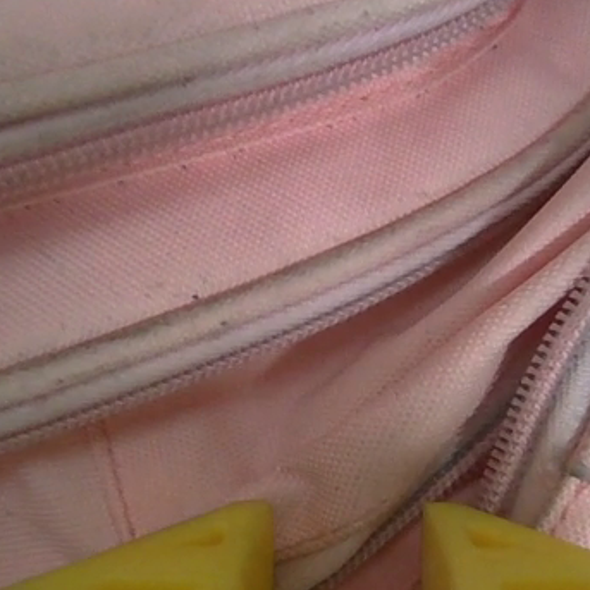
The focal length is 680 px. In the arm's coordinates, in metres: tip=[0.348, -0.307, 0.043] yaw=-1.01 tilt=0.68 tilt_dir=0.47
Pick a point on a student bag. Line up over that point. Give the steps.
Student bag: pixel (310, 215)
Where the gripper would land: (349, 535)
Offset right in the picture ~ -0.006 m
Offset up in the picture ~ 0.045 m
Picture right, in the arm's axes = (cos(yaw), sin(yaw)) = (cos(-1.01), sin(-1.01)) = (0.532, -0.847)
Picture up, in the arm's axes = (-sin(yaw), cos(yaw)) = (0.847, 0.532)
Move = offset right * picture right + offset up * picture up = -0.006 * (0.532, -0.847) + 0.045 * (0.847, 0.532) = (0.035, 0.029) m
New position = tip + move = (0.348, -0.307) + (0.035, 0.029) = (0.383, -0.278) m
Distance to move = sqrt(0.035**2 + 0.029**2) = 0.045 m
Lined up to begin with (within 0.02 m)? 0.045 >= 0.02, so no
